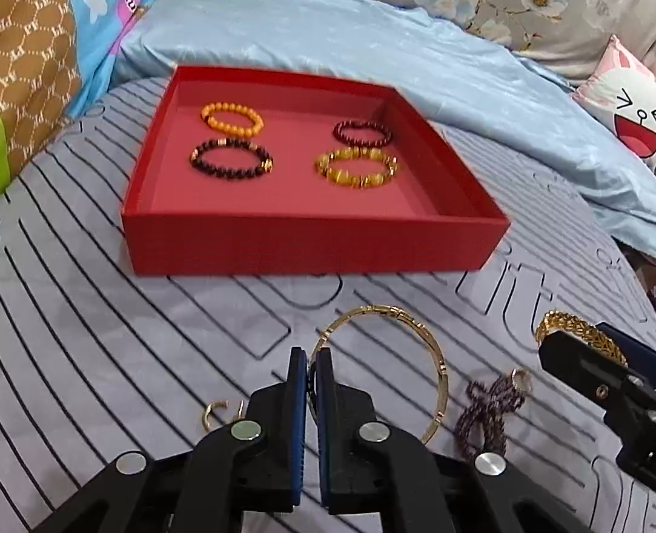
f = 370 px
(1) Tell me the depth offset from the surface at (171, 485) to the surface at (548, 99).
A. 101.8 cm
B. 71.5 cm
Solution: B
(2) From where this photo was taken, how far away is the surface at (323, 248)?
A. 21.0 cm
B. 29.7 cm
C. 41.9 cm
Solution: A
(3) Distance of the surface at (157, 101) from the lens?
A. 35.0 cm
B. 75.8 cm
Solution: A
(4) Find the depth of the surface at (500, 232).
A. 93.4 cm
B. 47.1 cm
C. 23.7 cm
D. 11.9 cm
Solution: C
(5) Camera distance of the surface at (409, 387)?
A. 10.0 cm
B. 5.1 cm
C. 2.6 cm
D. 19.5 cm
Solution: D
(6) Let me know the depth of the surface at (318, 337).
A. 10.9 cm
B. 20.3 cm
C. 37.7 cm
Solution: B
(7) What's the as-the-crow-flies distance from the surface at (171, 485) to the surface at (409, 387)?
A. 7.4 cm
B. 31.1 cm
C. 3.6 cm
D. 15.2 cm
Solution: D
(8) Quick check: how far is the surface at (323, 248) from the surface at (548, 99)?
A. 221.2 cm
B. 343.2 cm
C. 142.6 cm
D. 91.9 cm
Solution: D
